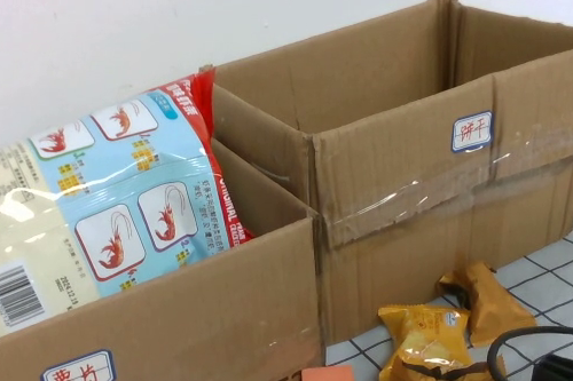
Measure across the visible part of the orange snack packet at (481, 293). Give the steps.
Actual size ≈ 6.3 cm
Edge pixels: (466, 267), (503, 332)
Size in the image = √((503 - 466)² + (332 - 267)²) = 75 px
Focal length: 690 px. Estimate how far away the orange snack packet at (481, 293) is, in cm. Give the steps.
Distance = focal length · actual size / size in the image = 690 · 6.3 / 75 = 58.0 cm
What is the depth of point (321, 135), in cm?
44.2
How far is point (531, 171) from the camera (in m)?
0.567
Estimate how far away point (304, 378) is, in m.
0.487
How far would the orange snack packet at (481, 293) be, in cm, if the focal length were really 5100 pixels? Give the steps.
Distance = focal length · actual size / size in the image = 5100 · 6.3 / 75 = 428.4 cm
